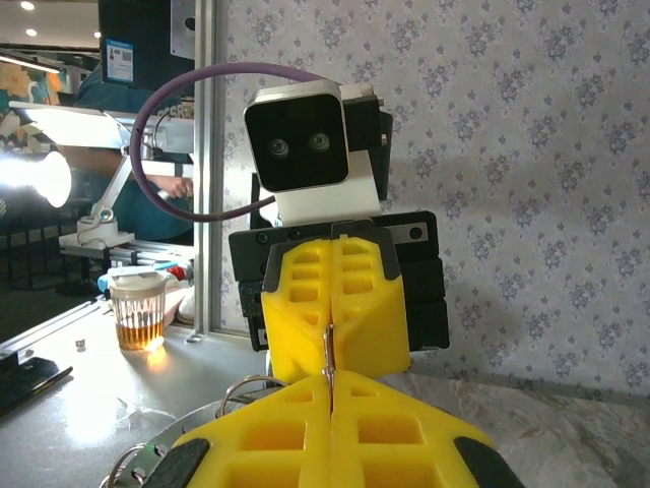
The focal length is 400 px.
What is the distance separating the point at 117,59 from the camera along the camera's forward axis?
0.711 m

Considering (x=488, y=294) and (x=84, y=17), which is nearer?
(x=488, y=294)

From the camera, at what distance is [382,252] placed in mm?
157

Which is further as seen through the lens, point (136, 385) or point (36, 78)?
point (36, 78)

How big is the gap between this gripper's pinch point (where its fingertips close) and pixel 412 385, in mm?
604

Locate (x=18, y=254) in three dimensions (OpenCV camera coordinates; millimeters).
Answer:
(-2367, 78, 3021)

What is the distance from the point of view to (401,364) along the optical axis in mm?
135

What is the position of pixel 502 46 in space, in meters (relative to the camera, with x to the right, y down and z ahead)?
(0.273, -0.308, 0.611)

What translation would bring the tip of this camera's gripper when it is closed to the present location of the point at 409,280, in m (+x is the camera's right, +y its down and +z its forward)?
(0.040, -0.018, 0.100)

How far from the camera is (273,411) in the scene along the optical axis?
0.240 feet

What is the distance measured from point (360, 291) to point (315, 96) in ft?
0.272

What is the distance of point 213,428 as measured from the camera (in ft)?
0.222

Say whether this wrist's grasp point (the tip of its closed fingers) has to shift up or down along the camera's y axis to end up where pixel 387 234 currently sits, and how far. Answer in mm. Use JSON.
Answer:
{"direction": "up", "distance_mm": 40}

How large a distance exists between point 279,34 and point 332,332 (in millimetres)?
666

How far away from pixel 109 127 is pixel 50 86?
4.359m

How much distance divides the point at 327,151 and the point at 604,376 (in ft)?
2.502

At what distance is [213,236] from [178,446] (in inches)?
27.74

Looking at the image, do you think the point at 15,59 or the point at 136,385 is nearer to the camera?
the point at 136,385

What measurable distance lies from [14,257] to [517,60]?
361.4 centimetres

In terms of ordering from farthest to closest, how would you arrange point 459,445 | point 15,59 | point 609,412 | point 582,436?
point 15,59, point 609,412, point 582,436, point 459,445

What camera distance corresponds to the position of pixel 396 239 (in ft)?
0.652

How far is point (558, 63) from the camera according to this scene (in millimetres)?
604

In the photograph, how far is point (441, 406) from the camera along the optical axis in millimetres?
597

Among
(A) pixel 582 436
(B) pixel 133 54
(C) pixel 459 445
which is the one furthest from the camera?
(B) pixel 133 54

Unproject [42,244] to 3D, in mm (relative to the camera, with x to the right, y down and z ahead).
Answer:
(-2277, 0, 3146)

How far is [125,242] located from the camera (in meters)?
1.231

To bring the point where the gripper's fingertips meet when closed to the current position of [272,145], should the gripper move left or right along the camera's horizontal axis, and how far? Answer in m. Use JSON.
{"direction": "left", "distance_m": 0.025}
